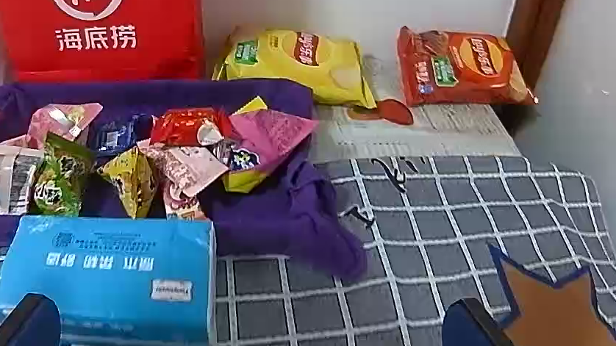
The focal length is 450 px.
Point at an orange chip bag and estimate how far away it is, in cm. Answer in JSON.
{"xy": [463, 67], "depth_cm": 54.3}
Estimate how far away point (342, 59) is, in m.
0.537
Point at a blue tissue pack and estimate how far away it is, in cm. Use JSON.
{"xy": [111, 272], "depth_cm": 28.9}
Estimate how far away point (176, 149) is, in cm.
39.0
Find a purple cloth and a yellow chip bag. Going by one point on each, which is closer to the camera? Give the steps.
Purple cloth: at (286, 228), depth ≈ 35.4 cm
Yellow chip bag: at (294, 59), depth ≈ 52.8 cm
Comparison: 35.4 < 52.8
Closer: purple cloth
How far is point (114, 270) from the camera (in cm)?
29.0
